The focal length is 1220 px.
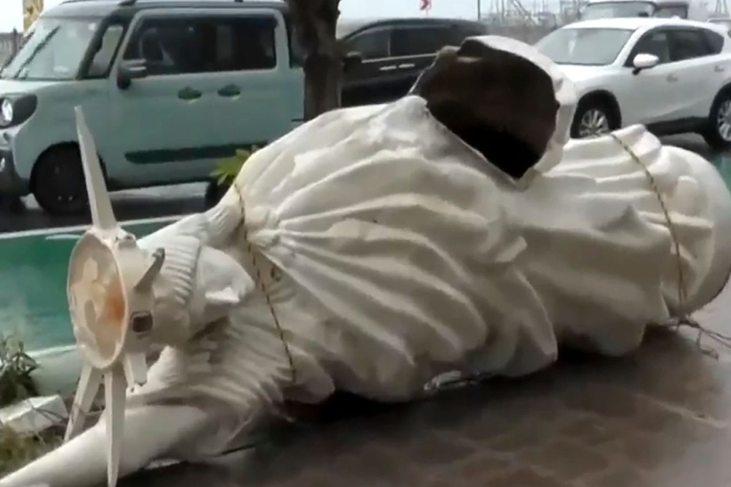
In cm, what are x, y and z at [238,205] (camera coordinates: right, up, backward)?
(-45, 14, -432)

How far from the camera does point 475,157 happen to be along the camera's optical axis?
181 inches

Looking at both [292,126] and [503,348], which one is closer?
[503,348]

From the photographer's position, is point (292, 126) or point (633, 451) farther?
point (292, 126)

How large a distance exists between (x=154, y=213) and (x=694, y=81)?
23.4ft

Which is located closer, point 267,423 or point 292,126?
point 267,423

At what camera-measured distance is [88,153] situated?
12.5ft

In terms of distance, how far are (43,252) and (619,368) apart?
4.46m

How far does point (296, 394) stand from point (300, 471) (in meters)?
0.28

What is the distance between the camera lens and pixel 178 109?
10314 millimetres

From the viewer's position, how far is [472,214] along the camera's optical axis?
4451 millimetres

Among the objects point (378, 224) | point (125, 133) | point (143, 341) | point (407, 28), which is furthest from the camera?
point (407, 28)

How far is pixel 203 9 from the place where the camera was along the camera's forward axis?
1057 cm

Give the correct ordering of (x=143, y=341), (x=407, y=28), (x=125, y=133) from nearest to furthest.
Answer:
(x=143, y=341)
(x=125, y=133)
(x=407, y=28)

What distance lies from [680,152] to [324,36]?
172 centimetres

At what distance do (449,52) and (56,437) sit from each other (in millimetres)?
2097

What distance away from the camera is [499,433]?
4604mm

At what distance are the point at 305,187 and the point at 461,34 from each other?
881cm

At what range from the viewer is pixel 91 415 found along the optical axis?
175 inches

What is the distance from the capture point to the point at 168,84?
10.3 metres

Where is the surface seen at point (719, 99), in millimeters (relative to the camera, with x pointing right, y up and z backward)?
(4195, 1707, -14699)

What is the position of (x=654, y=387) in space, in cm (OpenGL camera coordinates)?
(120, -60, -511)

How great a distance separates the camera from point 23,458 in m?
4.28
